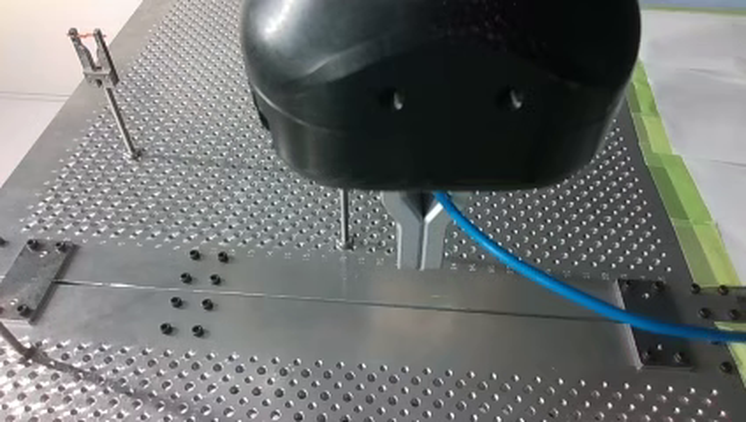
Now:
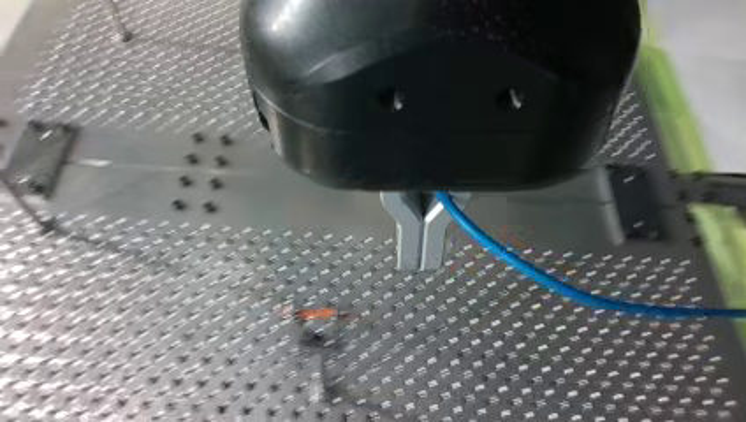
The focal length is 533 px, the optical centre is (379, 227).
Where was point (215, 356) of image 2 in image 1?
out of view
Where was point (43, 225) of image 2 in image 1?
[24, 353]
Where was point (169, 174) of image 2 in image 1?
[162, 295]
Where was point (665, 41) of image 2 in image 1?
[677, 146]
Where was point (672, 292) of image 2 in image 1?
out of view
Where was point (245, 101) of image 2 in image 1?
[245, 216]
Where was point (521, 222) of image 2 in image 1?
[530, 345]
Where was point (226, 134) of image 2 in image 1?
[224, 250]
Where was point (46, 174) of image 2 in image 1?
[37, 296]
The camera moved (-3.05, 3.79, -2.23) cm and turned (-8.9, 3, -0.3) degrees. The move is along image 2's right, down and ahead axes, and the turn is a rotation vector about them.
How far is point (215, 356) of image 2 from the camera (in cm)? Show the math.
Same point in image 1: out of view, so can't triangulate
Depth: about 45.7 cm
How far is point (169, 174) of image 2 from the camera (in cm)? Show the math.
Same point in image 1: (162, 295)
Lens distortion: small
Corrected for the turn = (162, 295) rotated by (8.9, -3, 0.3) degrees = (130, 211)
Disparity in x = 130 - 169 = -39 px
Pixels from centre = 130 - 379 = -249 px
Depth = (focal length * move right - pixels from centre * move ahead) / disparity = (533 * (-3.05) - (-249) * (-2.23)) / (-39) = (-1625.65 - 555.27) / (-39) = -2180.92 / (-39) = 55.9 cm
